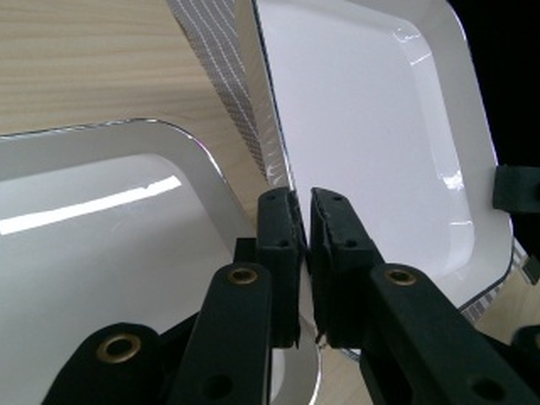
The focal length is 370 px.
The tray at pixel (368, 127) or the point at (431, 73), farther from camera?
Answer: The point at (431, 73) is deeper.
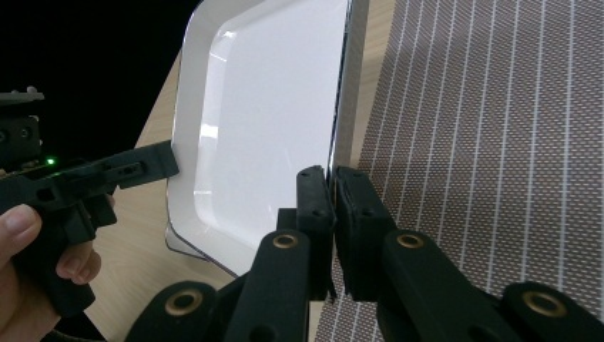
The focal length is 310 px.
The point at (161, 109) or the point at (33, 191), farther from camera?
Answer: The point at (161, 109) is deeper.
